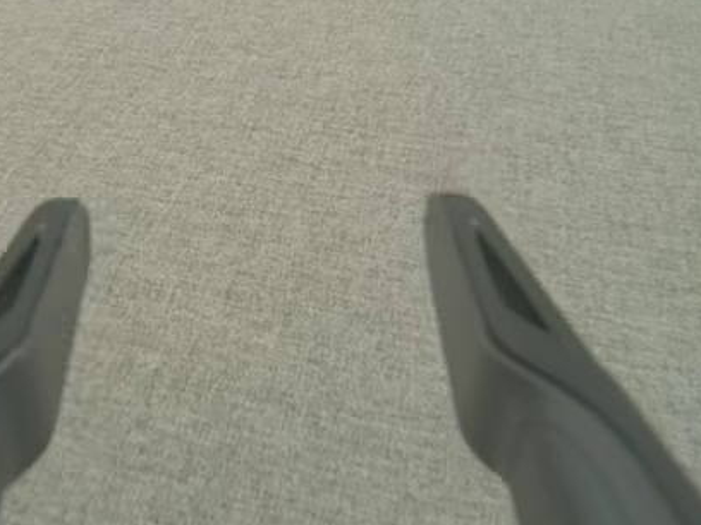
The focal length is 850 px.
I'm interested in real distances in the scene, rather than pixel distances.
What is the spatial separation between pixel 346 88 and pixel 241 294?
8.9 centimetres

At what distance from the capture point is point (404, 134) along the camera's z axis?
0.792 ft

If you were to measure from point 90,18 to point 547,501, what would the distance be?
0.25 m

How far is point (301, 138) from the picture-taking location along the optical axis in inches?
9.33

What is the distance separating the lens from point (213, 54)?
26.6cm

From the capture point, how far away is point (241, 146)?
23.3cm

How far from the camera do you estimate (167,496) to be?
0.529 feet

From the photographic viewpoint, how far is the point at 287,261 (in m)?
0.20

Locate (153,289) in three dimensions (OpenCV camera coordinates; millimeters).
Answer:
(-45, 6, 194)

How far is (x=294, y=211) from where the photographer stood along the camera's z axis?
0.708 feet

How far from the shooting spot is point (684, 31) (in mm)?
301

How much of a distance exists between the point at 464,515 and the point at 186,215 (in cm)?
9.6

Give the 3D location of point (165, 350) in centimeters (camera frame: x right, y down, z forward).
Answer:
(-4.0, 1.9, 18.3)

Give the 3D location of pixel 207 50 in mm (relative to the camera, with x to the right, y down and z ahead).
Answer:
(-46, -69, 267)

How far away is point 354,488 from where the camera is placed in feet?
0.55

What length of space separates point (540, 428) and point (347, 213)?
0.457 ft

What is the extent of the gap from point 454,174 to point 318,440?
0.292ft
